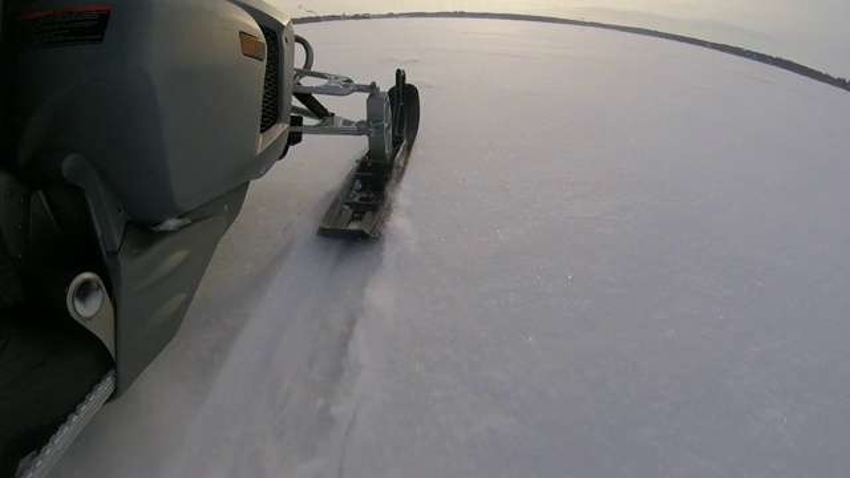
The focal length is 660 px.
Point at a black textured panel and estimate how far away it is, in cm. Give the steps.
Position in the image: (271, 81)
Opposite edges: (267, 130), (272, 29)
Size in the image = √((272 - 267)² + (130 - 29)²) = 101 px
Real size ≈ 24.1 cm
Depth = focal length · real size / size in the image = 660 · 24.1 / 101 = 157.5 cm
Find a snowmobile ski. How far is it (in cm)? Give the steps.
Position in the image: (376, 171)
Opposite edges: (344, 238), (416, 89)
Size in the image = √((416 - 344)² + (238 - 89)²) = 165 px
Real size ≈ 50.9 cm
Depth = focal length · real size / size in the image = 660 · 50.9 / 165 = 203.6 cm
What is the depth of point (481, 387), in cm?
137.9
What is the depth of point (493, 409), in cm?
133.9
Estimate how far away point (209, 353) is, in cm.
145.3
